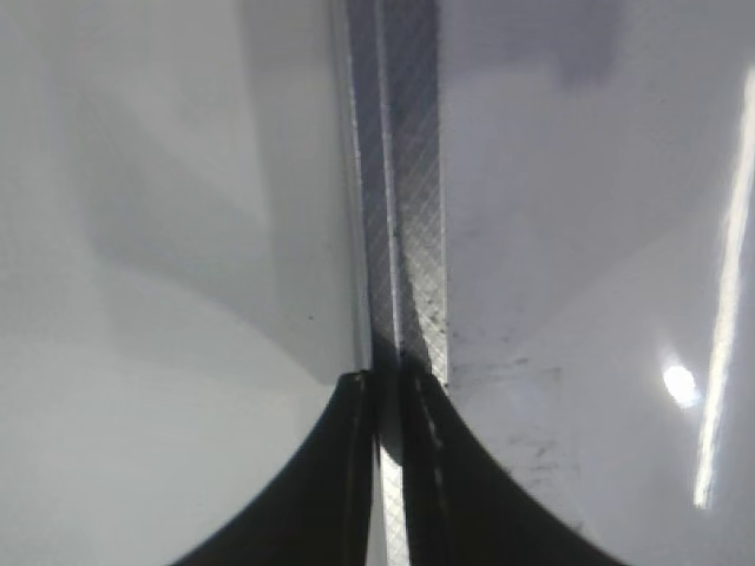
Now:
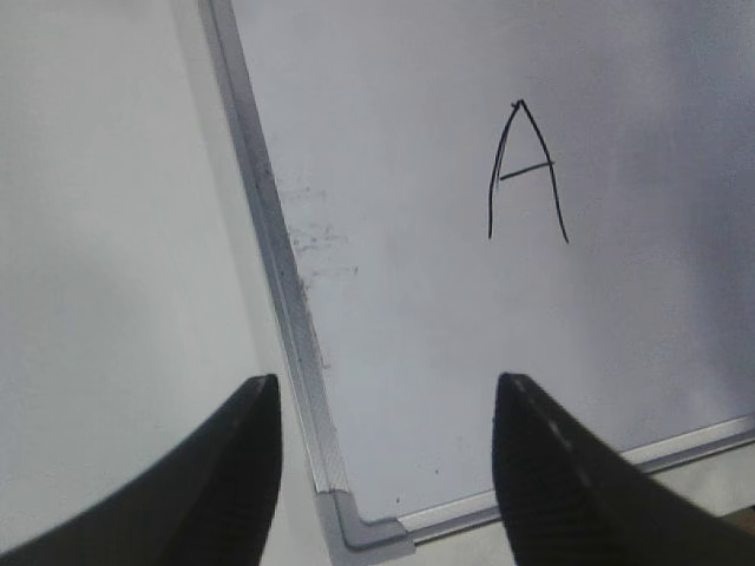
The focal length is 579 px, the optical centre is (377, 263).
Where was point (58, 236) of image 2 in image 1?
out of view
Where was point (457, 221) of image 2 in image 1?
out of view
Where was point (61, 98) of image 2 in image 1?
out of view
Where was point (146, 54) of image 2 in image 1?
out of view
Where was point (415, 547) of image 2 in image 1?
out of view
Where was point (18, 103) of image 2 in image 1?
out of view
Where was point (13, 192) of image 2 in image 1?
out of view
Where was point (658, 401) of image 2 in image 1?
out of view
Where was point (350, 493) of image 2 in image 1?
out of view
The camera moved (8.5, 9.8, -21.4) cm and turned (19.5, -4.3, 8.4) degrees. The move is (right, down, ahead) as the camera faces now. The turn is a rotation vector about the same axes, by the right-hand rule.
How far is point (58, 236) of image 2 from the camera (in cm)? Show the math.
In image 1: out of view, so can't triangulate
Depth ≈ 30.9 cm
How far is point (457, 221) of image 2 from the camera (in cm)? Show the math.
In image 1: out of view, so can't triangulate
Depth ≈ 33.9 cm
